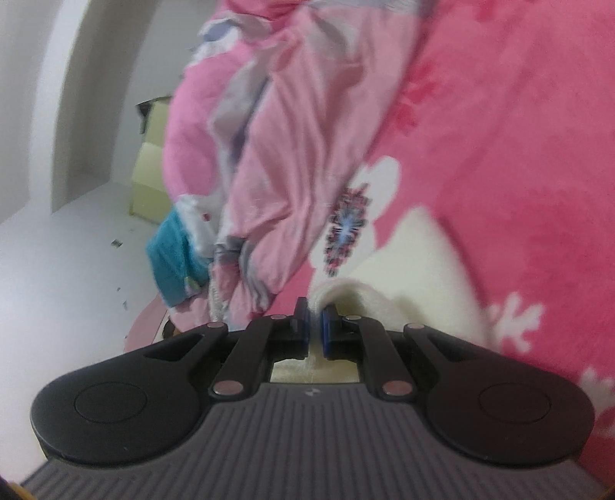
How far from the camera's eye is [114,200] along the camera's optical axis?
2.502 metres

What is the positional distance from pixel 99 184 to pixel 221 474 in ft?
11.561

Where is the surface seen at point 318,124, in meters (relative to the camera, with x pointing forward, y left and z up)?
(0.432, -0.010, 0.183)

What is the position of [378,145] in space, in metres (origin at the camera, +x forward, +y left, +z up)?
(0.389, -0.094, 0.133)

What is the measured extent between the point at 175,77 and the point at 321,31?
7.935 feet

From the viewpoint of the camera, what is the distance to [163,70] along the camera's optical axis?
6.758 ft

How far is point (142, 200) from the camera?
2286mm

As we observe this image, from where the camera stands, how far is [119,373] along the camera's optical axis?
0.173ft

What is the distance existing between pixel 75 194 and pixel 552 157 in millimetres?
3290

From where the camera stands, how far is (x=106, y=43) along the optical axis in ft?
5.500

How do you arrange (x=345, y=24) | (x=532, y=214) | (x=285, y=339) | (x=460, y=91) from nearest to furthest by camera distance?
(x=285, y=339), (x=532, y=214), (x=460, y=91), (x=345, y=24)

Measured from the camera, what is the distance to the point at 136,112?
224.2 centimetres

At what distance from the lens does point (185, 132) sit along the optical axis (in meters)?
0.645

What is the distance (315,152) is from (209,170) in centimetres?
35.2

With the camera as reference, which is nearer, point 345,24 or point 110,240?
point 345,24

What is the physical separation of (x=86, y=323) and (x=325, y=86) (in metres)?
1.948

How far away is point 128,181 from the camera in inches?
102.03

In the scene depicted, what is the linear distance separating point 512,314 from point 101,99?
330.9 centimetres

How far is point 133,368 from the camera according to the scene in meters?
0.056

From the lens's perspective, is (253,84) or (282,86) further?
(253,84)

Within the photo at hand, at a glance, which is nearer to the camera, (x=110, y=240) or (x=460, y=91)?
(x=460, y=91)

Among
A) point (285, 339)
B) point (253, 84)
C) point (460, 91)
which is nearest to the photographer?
point (285, 339)

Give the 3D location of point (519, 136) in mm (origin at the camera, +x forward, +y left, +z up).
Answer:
(131, -123, 61)
